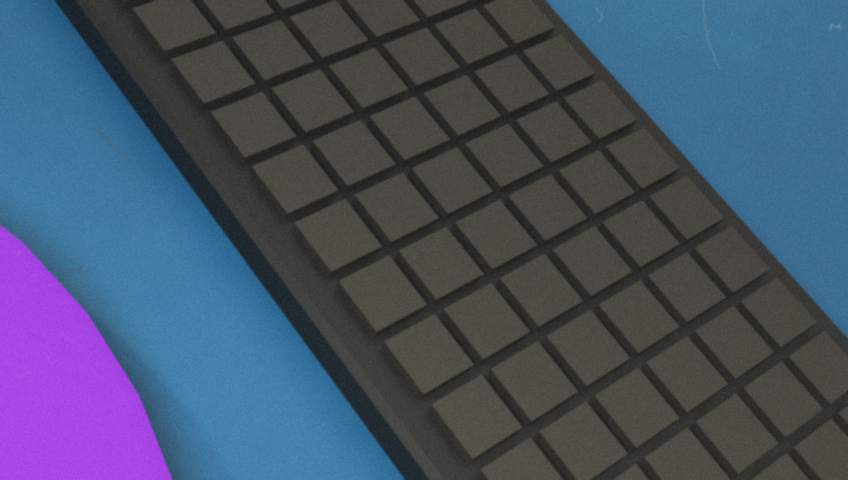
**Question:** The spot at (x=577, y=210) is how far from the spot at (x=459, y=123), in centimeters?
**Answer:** ~4.0 centimeters.

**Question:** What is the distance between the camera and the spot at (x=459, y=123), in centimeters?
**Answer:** ~35.9 centimeters.

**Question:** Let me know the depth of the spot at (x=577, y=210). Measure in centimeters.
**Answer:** ~35.4 centimeters.

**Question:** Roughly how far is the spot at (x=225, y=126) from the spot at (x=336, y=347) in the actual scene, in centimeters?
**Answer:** ~6.6 centimeters.

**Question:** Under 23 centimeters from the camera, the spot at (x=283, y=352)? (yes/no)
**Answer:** No.

